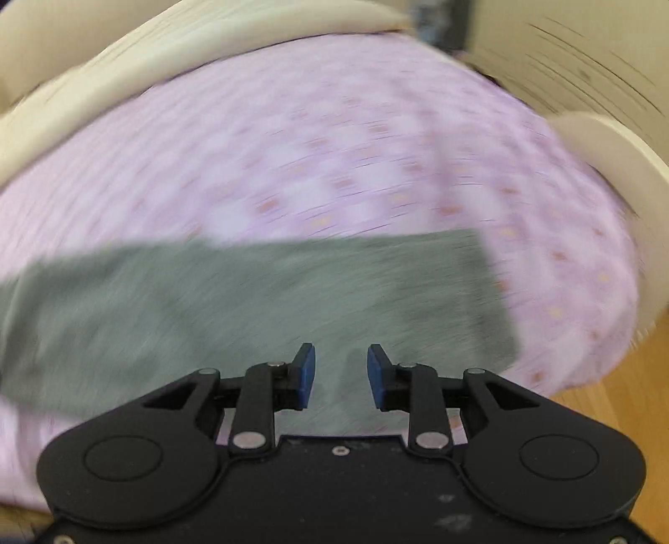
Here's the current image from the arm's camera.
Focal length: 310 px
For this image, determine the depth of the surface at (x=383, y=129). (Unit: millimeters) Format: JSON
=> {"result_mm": 360}
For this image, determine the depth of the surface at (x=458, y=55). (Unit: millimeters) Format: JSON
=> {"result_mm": 1747}
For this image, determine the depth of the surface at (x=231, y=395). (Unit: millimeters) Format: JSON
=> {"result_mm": 83}
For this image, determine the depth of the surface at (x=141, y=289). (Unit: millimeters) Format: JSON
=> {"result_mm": 252}
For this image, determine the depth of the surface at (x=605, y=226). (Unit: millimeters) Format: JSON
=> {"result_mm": 258}
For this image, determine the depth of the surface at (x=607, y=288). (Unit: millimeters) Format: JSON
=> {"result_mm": 220}
